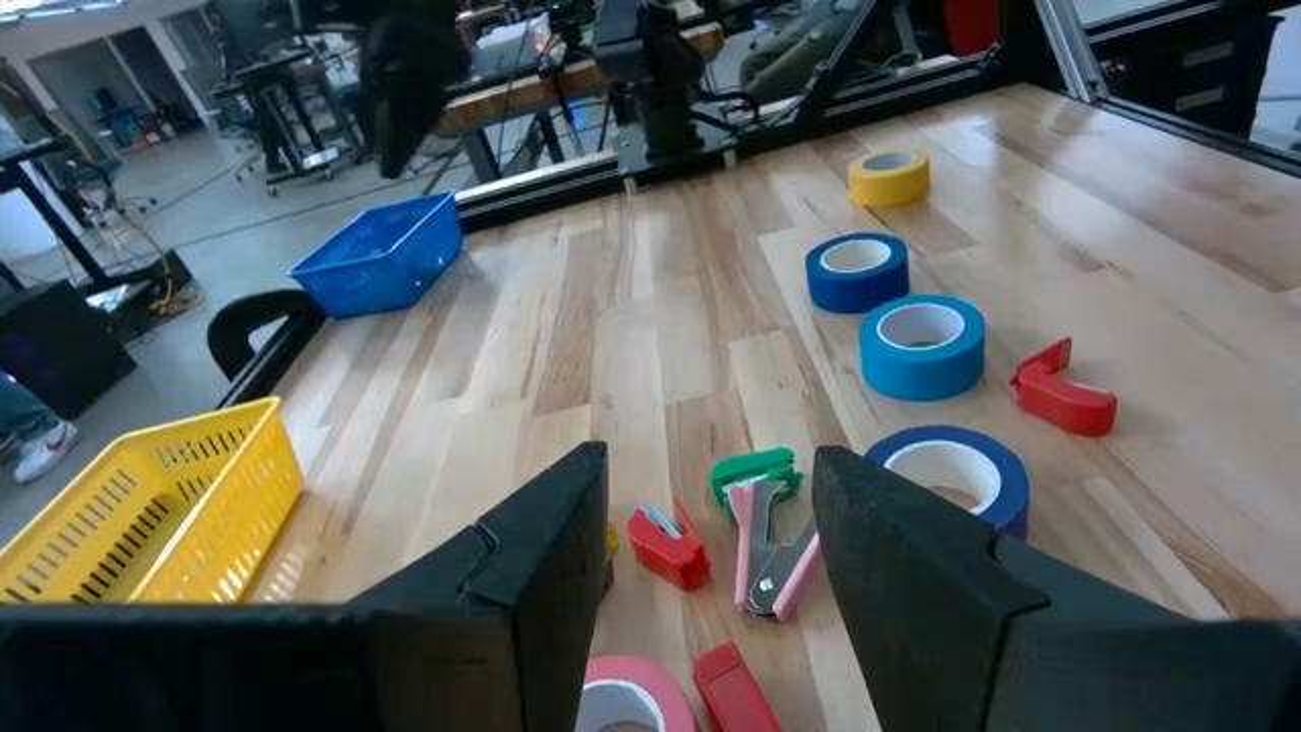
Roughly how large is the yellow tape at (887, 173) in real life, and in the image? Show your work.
Actual size: about 5.9 cm
Edge pixels: (848, 178), (927, 178)
Size in the image = 927 - 848 = 79 px
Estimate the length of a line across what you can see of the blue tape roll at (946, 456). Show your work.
Actual size: about 5.6 cm
Edge pixels: (899, 432), (1028, 502)
Size in the image = sqrt((1028 - 899)^2 + (502 - 432)^2) = 147 px
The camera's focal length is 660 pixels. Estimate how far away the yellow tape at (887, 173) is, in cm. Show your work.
Distance = focal length * actual size / size in the image = 660 * 5.9 / 79 = 49.3 cm
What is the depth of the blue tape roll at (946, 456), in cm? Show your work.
Distance = focal length * actual size / size in the image = 660 * 5.6 / 147 = 25.1 cm
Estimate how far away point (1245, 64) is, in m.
0.66
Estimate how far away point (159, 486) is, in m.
0.40
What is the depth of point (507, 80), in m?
1.65
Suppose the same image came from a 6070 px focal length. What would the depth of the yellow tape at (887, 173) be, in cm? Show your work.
Distance = focal length * actual size / size in the image = 6070 * 5.9 / 79 = 453.3 cm
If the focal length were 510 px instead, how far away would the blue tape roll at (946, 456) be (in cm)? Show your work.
Distance = focal length * actual size / size in the image = 510 * 5.6 / 147 = 19.4 cm
